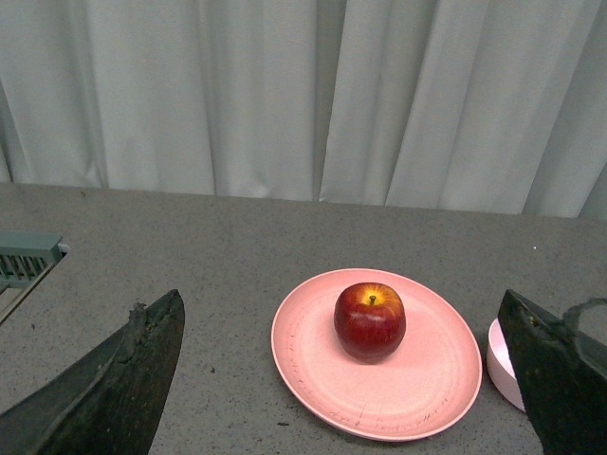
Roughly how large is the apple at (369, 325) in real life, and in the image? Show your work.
True size: about 8.4 cm
Edges: (369, 282), (369, 362)
Size in the image = 362 - 282 = 80 px
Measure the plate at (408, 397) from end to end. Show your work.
True size: about 22.3 cm
Edges: (279, 306), (472, 402)
Size in the image = sqrt((472 - 279)^2 + (402 - 306)^2) = 216 px
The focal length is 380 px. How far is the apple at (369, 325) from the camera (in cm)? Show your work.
Distance = focal length * true size / size in the image = 380 * 8.4 / 80 = 39.9 cm
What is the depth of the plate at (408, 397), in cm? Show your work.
Distance = focal length * true size / size in the image = 380 * 22.3 / 216 = 39.2 cm
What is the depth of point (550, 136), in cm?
66.9
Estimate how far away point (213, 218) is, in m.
0.66
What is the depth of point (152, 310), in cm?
8.6
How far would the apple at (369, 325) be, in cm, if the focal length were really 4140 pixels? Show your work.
Distance = focal length * true size / size in the image = 4140 * 8.4 / 80 = 434.7 cm
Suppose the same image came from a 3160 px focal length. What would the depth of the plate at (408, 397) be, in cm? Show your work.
Distance = focal length * true size / size in the image = 3160 * 22.3 / 216 = 326.2 cm
